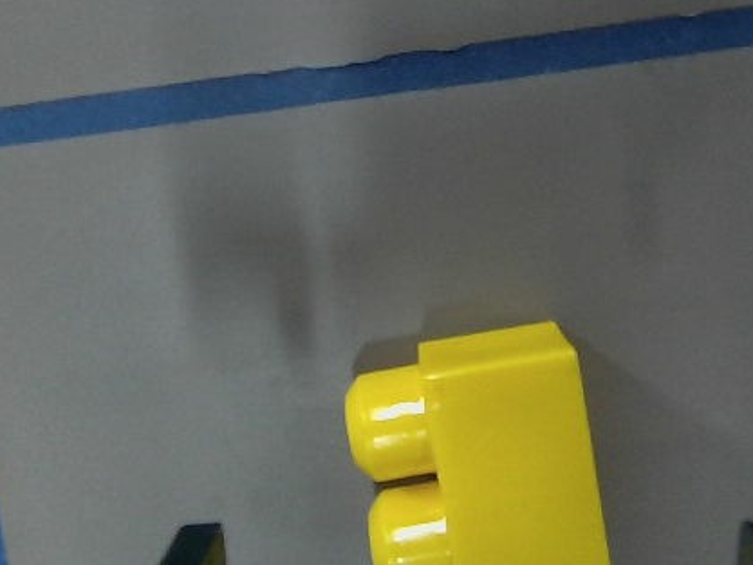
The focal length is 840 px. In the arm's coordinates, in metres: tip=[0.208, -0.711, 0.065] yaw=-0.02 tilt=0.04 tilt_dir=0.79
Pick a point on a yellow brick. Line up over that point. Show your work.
Yellow brick: pixel (519, 468)
Spot straight below the gripper: (471, 467)
Gap right in the image ≈ 0.011 m
Gap up in the image ≈ -0.001 m
Image right, in the arm's axes = (cos(yaw), sin(yaw)) = (cos(-0.02), sin(-0.02)) = (1.000, -0.020)
Image up, in the arm's axes = (-sin(yaw), cos(yaw)) = (0.020, 1.000)
Move = gap right × image right + gap up × image up = 0.011 × (1.000, -0.020) + (-0.001) × (0.020, 1.000) = (0.011, -0.001) m
Target = tip + move = (0.208, -0.711) + (0.011, -0.001) = (0.219, -0.712) m
Distance to move = √(0.011² + (-0.001)²) = 0.011 m
Already lined up (within 0.02 m)? 0.011 < 0.02, so yes
